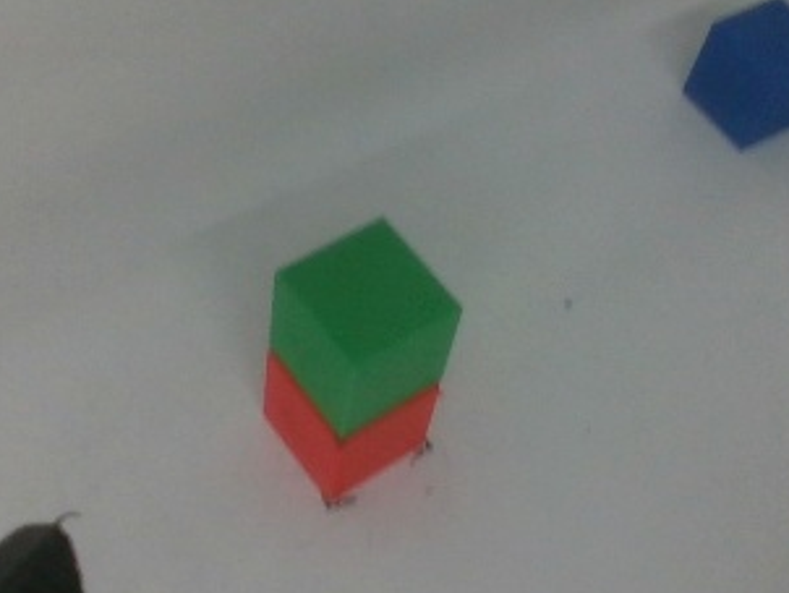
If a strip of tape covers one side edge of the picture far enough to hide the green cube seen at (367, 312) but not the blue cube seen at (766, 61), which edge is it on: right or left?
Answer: left
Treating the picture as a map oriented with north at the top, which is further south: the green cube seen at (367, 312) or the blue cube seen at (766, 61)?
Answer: the green cube
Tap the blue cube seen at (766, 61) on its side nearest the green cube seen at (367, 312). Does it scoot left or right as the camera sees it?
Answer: right
